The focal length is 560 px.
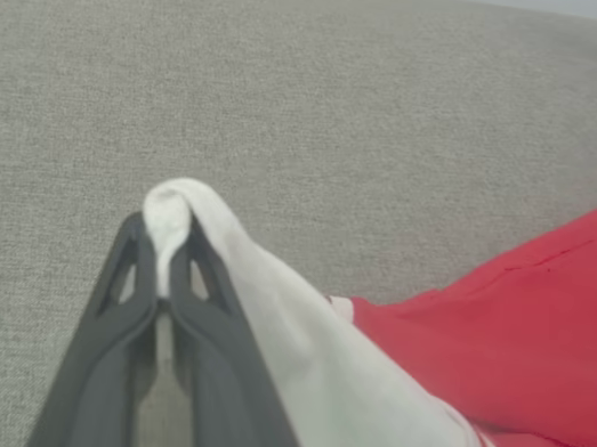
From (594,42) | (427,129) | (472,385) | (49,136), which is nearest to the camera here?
(472,385)

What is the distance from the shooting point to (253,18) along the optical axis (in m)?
0.38

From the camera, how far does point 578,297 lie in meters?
0.27

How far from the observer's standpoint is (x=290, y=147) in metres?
0.29

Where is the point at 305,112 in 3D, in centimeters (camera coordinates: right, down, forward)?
(0.3, -6.2, 31.2)

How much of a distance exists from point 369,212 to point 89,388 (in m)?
0.22

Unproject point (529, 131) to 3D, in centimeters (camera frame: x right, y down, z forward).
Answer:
(13.3, -5.5, 35.4)

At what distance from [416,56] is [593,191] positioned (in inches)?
5.33

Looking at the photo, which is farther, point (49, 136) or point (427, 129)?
point (427, 129)

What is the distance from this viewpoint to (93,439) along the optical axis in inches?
2.40

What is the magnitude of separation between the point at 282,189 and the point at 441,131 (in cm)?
11.3

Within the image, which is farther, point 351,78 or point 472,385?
point 351,78

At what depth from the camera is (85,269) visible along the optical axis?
0.21 metres

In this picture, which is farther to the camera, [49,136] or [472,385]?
[49,136]

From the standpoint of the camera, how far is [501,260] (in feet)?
0.90

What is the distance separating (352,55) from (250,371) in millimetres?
327

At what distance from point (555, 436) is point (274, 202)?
136 millimetres

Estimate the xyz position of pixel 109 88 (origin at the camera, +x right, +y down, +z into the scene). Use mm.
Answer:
(-100, -73, 284)

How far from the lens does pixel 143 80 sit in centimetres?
29.6

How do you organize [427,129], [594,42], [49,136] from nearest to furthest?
[49,136] → [427,129] → [594,42]

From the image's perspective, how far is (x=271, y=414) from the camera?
68 mm

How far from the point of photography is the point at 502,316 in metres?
0.25

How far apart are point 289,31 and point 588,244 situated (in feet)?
0.70
